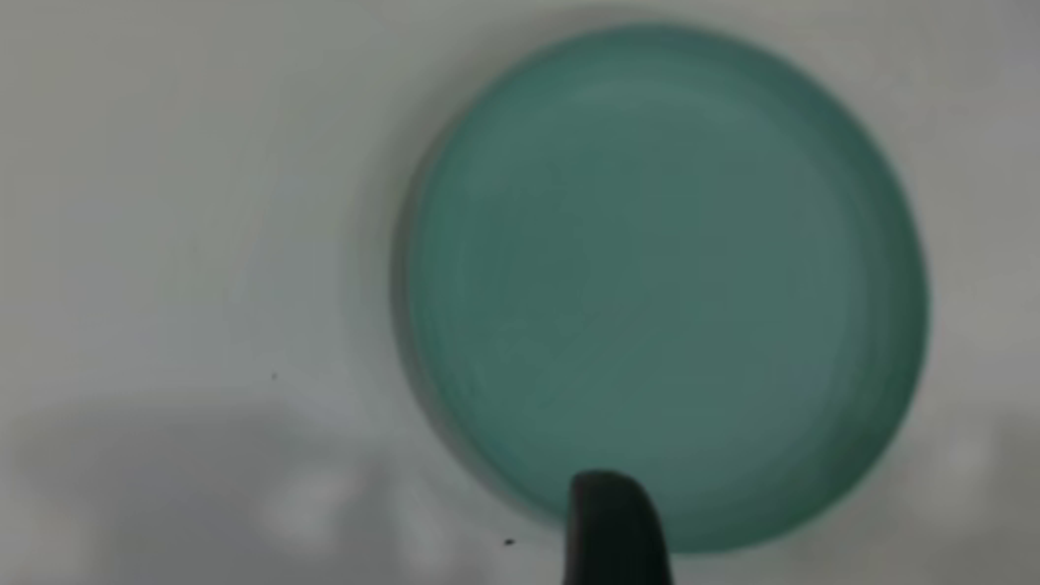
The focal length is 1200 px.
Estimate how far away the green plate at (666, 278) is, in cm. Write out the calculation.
Real span ≈ 20.0 cm
Edge pixels: (414, 210), (921, 357)
Apparent span = √((921 - 414)² + (357 - 210)²) = 528 px
Depth = focal length · real span / apparent span = 1200 · 20.0 / 528 = 45.5 cm
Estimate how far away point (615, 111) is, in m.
0.479
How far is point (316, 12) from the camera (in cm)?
47.5
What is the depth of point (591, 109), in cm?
47.8
